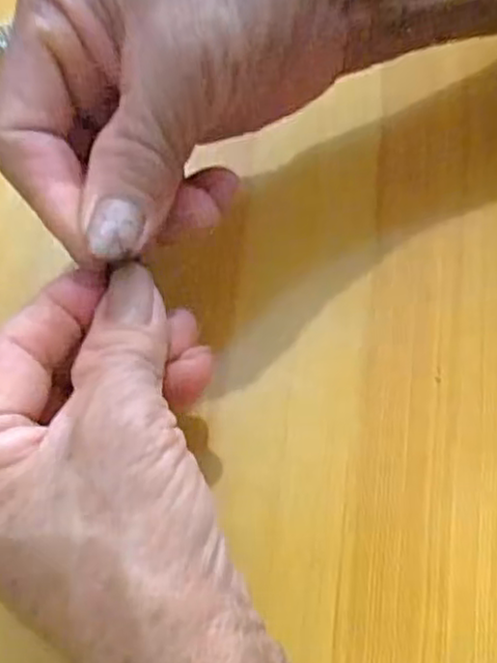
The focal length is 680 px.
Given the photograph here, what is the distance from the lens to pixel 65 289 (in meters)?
0.192

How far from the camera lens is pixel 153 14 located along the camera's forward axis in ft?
0.607

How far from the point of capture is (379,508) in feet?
0.733

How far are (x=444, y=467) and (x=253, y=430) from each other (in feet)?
0.211

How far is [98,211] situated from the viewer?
184mm

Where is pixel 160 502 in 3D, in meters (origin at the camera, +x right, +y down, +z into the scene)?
(-0.020, 0.039, 0.148)

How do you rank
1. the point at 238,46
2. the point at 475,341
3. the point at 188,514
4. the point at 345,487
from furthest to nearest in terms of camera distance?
the point at 475,341
the point at 345,487
the point at 238,46
the point at 188,514

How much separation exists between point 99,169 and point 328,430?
0.112m

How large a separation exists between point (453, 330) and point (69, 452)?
152 mm

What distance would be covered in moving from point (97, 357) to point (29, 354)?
0.064ft

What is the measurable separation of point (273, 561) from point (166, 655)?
80 mm

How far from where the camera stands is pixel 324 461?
230 mm

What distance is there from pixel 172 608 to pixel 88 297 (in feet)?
0.302

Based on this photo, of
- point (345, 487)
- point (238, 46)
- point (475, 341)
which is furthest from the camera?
point (475, 341)

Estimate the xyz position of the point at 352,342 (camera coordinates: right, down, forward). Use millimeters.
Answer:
(36, 6, 247)

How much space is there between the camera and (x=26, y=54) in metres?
0.189

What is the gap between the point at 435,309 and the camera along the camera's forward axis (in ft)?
0.843

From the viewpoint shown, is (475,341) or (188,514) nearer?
(188,514)

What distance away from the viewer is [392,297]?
10.10 inches

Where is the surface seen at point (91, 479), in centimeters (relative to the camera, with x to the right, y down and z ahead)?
(-3.5, 3.4, 14.9)

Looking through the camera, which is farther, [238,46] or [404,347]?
[404,347]

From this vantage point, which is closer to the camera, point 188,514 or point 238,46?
point 188,514

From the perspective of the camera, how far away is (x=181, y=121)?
0.610ft
